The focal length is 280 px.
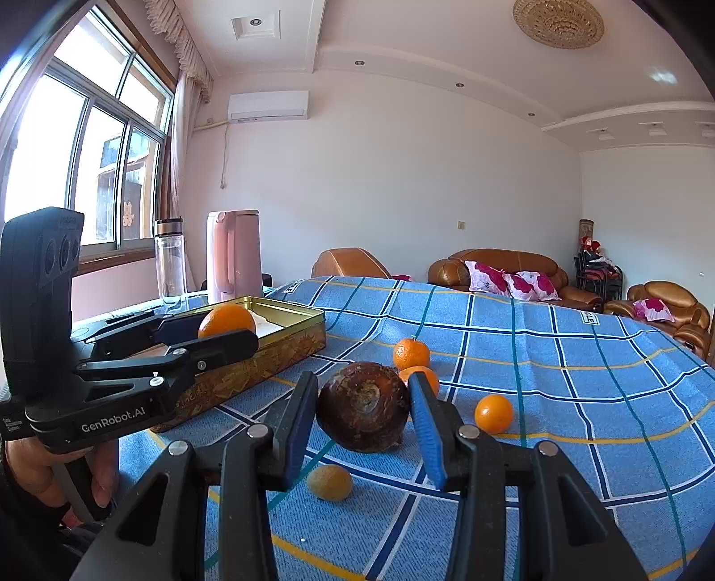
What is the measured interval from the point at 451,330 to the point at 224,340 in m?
0.367

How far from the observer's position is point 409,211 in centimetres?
269.3

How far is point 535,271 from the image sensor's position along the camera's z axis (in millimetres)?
2754

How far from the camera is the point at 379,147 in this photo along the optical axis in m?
2.453

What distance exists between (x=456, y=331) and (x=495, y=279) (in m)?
2.234

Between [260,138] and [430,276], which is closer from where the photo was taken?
[260,138]

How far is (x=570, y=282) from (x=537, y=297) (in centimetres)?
169.6

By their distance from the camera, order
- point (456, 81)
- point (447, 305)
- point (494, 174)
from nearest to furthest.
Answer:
point (447, 305) < point (456, 81) < point (494, 174)

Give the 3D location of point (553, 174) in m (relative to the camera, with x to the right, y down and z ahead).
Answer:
(2.795, -1.940, 2.912)

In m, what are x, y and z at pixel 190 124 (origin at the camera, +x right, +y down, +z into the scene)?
(-1.577, -1.700, 1.746)

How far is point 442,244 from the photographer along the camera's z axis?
2.847m

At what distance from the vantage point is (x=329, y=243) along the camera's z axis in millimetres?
2613

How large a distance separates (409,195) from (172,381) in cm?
287.5

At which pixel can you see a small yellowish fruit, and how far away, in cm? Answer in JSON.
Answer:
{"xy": [330, 482], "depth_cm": 14.1}

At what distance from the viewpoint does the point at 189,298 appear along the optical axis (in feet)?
1.907

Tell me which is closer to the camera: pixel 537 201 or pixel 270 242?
pixel 270 242

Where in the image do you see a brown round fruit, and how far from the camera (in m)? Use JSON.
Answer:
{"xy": [362, 406], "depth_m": 0.107}

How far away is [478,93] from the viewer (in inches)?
91.21

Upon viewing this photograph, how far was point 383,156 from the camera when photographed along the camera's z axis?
248.6 cm
